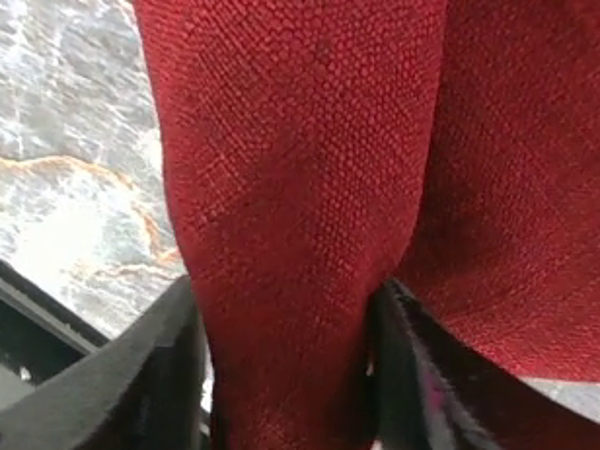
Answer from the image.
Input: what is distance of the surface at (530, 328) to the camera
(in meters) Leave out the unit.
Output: 0.145
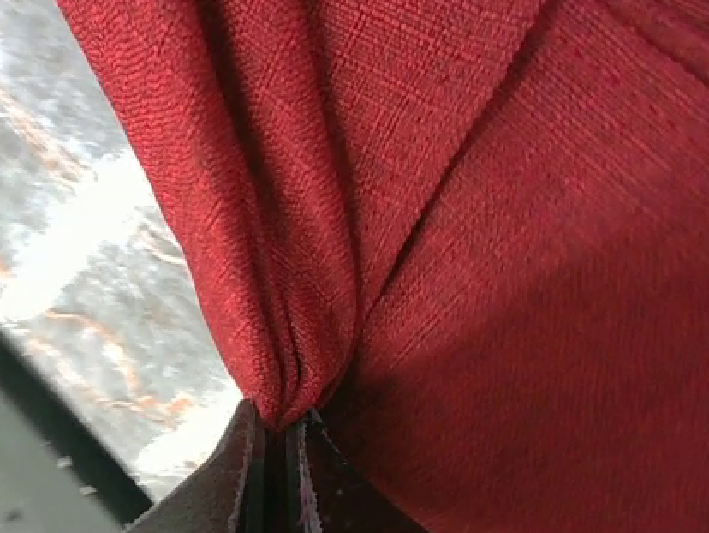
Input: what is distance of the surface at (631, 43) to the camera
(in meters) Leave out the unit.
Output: 0.101
